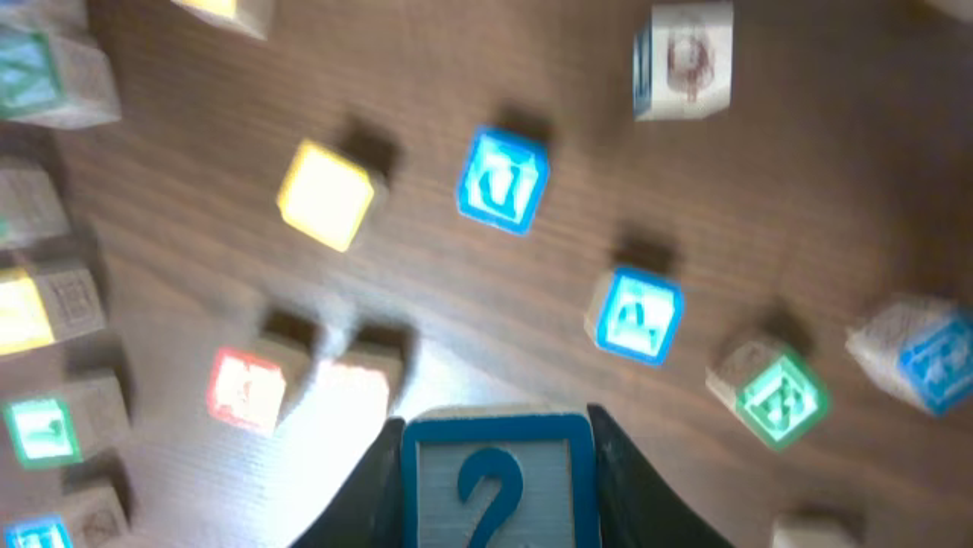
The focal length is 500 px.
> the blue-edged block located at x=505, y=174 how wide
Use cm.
3.2 cm
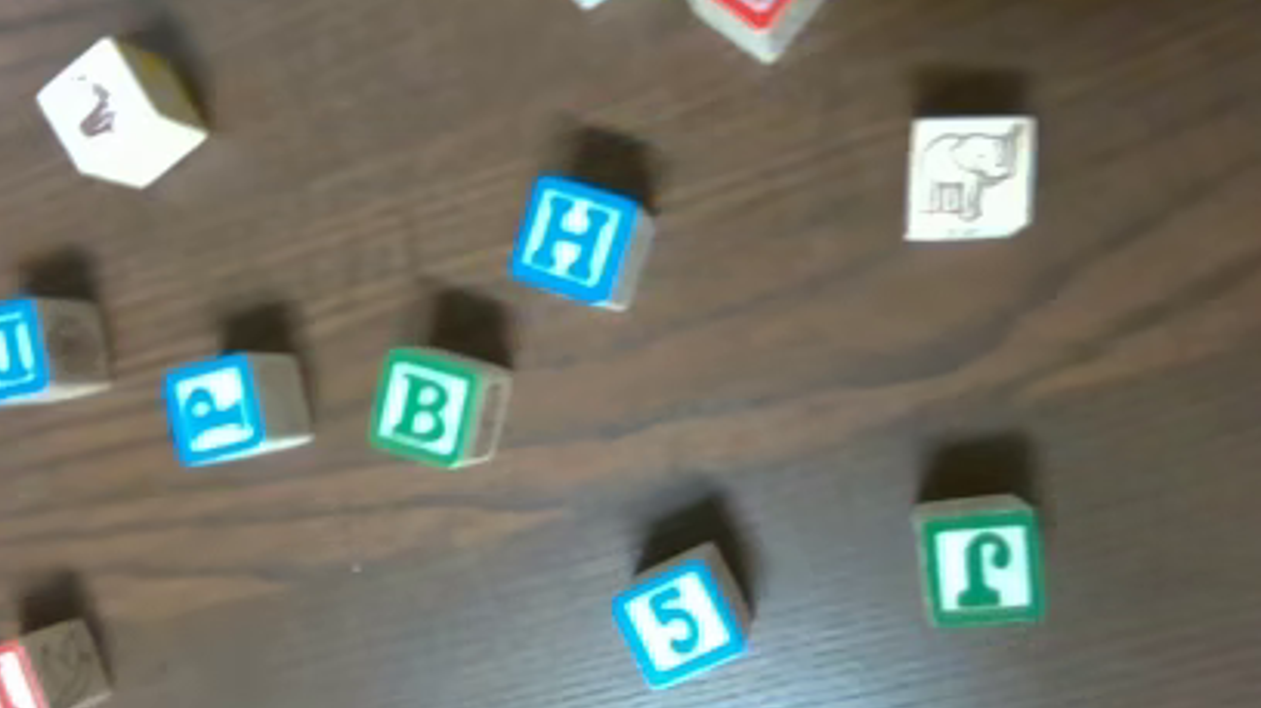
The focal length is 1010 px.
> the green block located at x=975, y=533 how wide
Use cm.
3.1 cm
